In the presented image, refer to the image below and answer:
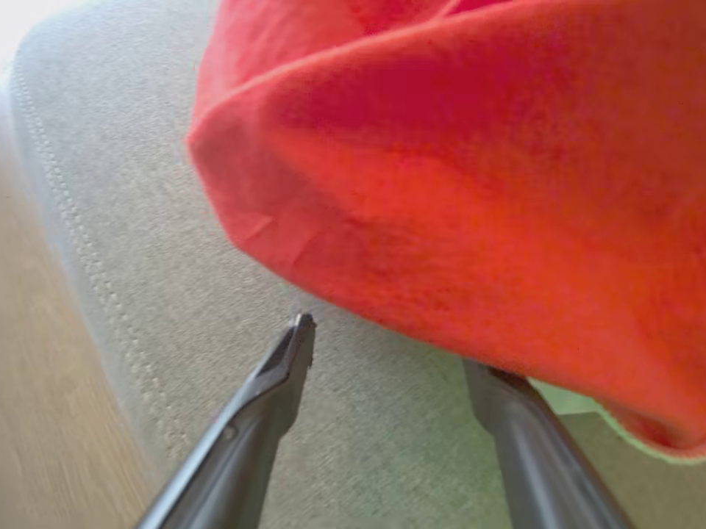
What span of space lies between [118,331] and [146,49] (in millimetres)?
165

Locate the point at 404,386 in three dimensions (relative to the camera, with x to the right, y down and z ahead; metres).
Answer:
(0.017, 0.040, 0.119)

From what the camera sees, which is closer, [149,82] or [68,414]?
[149,82]

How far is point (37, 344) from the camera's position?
0.48 m

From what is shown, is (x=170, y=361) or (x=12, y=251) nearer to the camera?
(x=170, y=361)

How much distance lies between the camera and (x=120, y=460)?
1.368 feet

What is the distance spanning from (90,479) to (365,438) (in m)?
0.45

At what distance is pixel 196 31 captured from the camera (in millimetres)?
218

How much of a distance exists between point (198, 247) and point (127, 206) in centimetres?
4.5

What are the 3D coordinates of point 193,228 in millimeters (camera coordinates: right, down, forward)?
(-64, -14, 152)

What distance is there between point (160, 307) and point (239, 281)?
32 mm

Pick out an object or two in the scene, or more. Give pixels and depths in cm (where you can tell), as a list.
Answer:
- seat (170, 278): 14.5 cm
- clothing (538, 184)

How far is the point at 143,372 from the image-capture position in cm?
13.3

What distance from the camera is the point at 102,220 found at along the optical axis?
0.17m

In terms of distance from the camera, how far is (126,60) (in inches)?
8.22

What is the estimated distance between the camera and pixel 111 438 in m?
0.43

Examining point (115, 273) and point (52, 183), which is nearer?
point (115, 273)

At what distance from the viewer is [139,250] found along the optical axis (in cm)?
15.4
